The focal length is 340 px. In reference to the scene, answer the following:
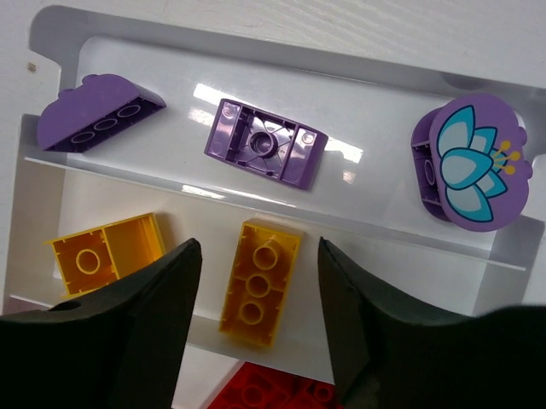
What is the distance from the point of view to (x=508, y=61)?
173 millimetres

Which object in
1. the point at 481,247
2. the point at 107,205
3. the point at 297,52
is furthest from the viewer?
the point at 107,205

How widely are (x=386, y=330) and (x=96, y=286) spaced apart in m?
0.159

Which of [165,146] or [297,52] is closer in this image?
[297,52]

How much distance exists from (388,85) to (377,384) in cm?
15.8

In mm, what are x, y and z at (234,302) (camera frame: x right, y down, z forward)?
(-22, 52, 186)

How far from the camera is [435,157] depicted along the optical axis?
152 millimetres

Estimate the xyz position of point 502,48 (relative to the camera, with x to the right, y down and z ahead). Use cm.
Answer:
(12.0, -8.5, 17.3)

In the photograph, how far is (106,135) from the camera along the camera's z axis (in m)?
0.199

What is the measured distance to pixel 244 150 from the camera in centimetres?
17.8

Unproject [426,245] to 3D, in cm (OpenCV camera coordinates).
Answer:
(8.5, 2.0, 18.5)

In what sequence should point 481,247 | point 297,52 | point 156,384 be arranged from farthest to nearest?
point 481,247 > point 297,52 > point 156,384

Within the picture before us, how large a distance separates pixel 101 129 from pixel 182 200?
6.0 centimetres

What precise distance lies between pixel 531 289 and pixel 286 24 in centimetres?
18.2

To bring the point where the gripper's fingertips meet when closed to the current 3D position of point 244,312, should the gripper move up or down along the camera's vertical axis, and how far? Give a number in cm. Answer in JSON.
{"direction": "down", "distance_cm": 4.0}

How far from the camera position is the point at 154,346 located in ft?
0.298

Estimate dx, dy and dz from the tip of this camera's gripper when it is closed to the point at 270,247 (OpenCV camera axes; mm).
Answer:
(5, 3, 22)

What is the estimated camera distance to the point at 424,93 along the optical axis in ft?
0.586

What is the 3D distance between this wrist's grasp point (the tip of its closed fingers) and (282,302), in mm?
46

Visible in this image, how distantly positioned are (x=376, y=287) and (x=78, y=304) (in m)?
0.075

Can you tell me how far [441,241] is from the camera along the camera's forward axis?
0.611ft

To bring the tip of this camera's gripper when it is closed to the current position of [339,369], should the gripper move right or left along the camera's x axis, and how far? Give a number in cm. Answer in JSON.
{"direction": "right", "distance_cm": 2.7}

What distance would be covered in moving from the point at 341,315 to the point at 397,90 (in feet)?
0.441

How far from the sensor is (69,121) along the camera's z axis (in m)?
0.173

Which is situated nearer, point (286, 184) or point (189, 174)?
point (286, 184)

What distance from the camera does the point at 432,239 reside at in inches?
7.35

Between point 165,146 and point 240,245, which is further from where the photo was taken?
point 165,146
